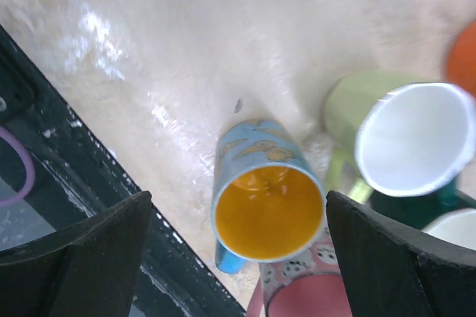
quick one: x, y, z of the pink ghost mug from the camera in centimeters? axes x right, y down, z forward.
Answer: (4.6, 10.3, 23.6)
